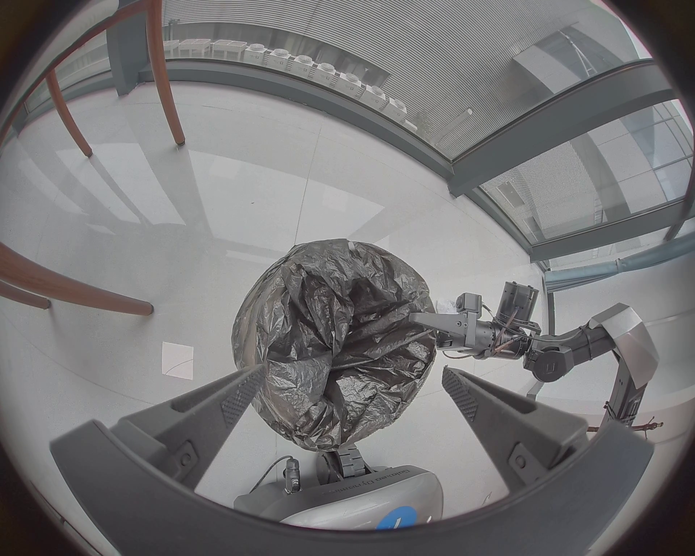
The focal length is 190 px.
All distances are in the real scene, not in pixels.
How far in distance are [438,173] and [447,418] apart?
3.319ft

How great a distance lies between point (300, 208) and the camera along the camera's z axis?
16.82 inches

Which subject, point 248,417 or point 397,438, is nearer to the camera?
point 248,417

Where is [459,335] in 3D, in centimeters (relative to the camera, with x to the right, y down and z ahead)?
(14.5, 7.5, 21.7)

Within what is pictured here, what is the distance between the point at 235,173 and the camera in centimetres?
36.2

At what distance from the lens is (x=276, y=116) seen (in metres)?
0.419

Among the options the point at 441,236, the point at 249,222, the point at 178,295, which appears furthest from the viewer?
the point at 441,236

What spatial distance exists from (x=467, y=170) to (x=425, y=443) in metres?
1.066

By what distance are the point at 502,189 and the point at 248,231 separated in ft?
4.131

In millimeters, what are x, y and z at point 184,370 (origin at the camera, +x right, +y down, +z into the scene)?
(-320, 181, 270)

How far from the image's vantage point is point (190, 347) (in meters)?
0.285

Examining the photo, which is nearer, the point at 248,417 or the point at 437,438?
the point at 248,417

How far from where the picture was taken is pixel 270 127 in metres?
0.409

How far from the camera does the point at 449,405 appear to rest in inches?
22.19

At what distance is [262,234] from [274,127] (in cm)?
32.6

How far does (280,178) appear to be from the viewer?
16.20 inches

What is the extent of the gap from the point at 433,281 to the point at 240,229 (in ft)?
1.907

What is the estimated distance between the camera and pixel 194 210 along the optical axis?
1.039 feet

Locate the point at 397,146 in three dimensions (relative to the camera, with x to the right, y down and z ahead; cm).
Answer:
(19.1, -50.9, 62.3)

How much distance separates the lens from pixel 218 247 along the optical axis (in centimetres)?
33.6

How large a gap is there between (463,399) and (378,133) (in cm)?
77.2

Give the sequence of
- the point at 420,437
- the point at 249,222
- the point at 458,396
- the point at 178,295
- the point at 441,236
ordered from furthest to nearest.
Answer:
1. the point at 441,236
2. the point at 420,437
3. the point at 249,222
4. the point at 178,295
5. the point at 458,396

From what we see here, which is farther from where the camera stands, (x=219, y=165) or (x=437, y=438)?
(x=437, y=438)
